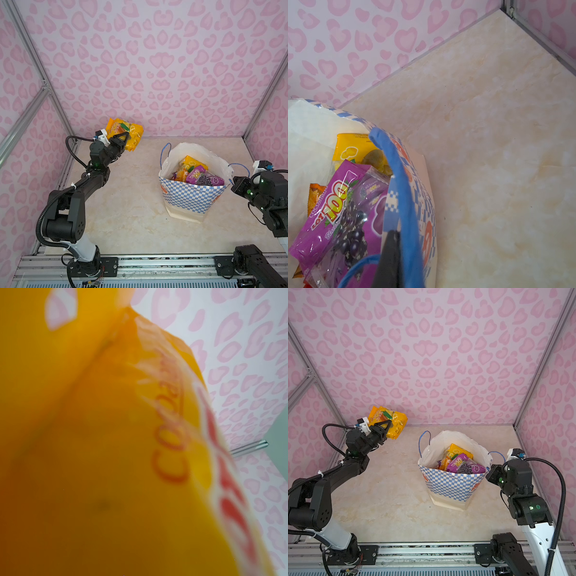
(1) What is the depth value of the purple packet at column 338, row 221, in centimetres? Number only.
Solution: 19.4
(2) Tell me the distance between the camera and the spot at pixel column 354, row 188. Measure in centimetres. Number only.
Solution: 19.9
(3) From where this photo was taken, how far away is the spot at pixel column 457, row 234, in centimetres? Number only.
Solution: 33.0
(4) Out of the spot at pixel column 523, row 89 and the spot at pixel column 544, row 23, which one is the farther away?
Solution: spot at pixel column 544, row 23
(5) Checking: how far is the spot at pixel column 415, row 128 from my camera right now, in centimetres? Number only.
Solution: 45.3
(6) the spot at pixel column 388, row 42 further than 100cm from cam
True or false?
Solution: False.
